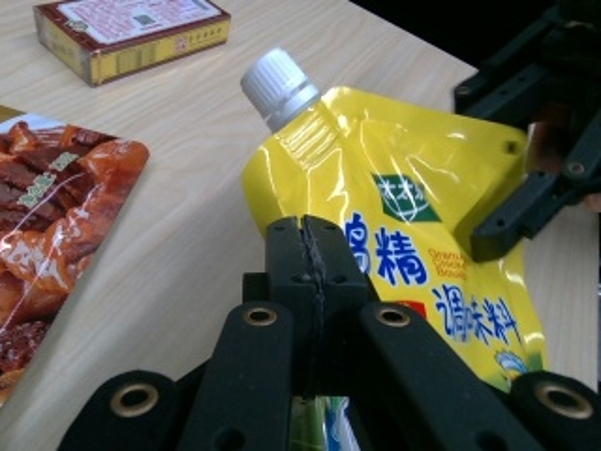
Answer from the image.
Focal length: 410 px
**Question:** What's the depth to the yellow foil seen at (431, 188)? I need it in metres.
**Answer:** 0.171 metres

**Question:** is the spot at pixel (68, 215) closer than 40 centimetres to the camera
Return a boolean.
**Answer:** true

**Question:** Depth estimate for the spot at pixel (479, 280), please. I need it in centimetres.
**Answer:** 17.1 centimetres

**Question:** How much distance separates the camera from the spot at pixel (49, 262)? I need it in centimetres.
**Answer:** 16.1 centimetres

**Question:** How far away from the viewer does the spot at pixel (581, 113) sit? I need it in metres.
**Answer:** 0.214 metres

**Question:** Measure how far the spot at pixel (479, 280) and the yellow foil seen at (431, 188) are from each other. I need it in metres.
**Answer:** 0.042 metres

